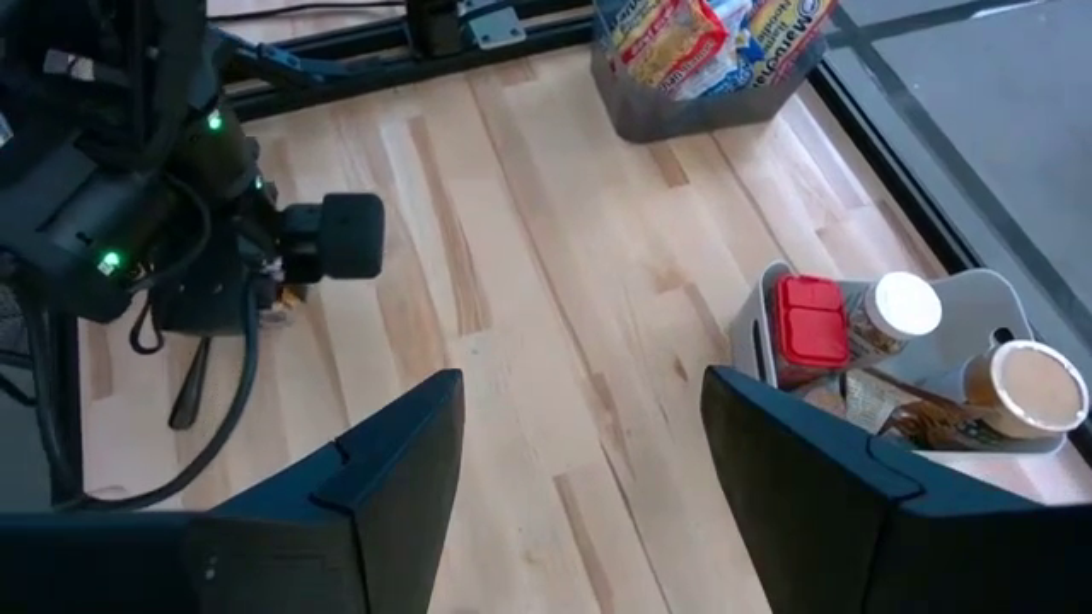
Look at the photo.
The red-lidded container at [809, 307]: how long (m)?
Best guess, 0.072 meters.
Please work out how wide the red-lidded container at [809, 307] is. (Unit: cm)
5.1 centimeters
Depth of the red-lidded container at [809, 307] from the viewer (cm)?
Roughly 38.6 centimeters from the viewpoint.
